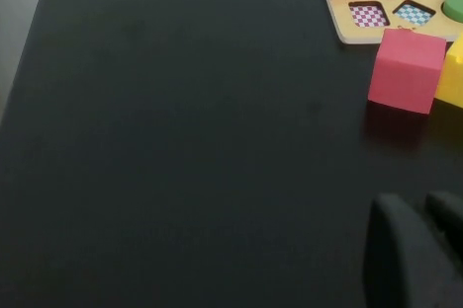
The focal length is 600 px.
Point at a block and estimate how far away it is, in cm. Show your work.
Pixel: (409, 61)
Edges: (398, 108), (416, 33)
Size in the image = sqrt((416 - 398)**2 + (108 - 33)**2) = 77 px
True size ~ 5.1 cm
Distance from the camera = focal length * true size / size in the image = 600 * 5.1 / 77 = 39.7 cm
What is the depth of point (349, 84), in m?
0.419
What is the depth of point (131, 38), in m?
0.465
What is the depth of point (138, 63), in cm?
44.1
